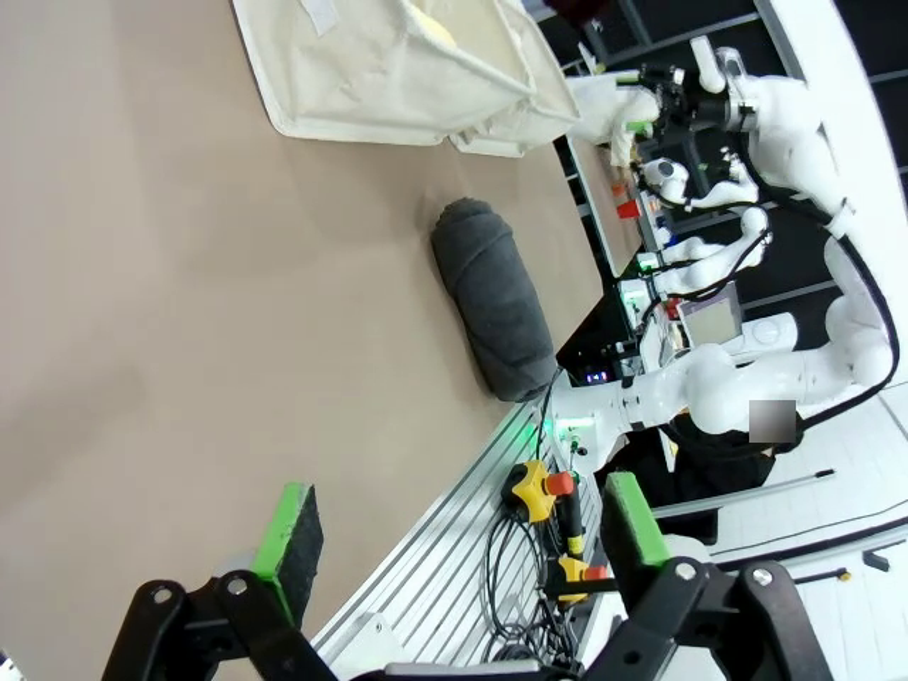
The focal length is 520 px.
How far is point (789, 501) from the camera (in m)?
2.983
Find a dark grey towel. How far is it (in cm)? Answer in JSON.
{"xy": [495, 291], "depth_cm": 48.9}
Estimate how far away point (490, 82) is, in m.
0.411
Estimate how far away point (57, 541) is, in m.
0.164
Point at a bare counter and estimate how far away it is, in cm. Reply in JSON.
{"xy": [169, 314], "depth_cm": 24.7}
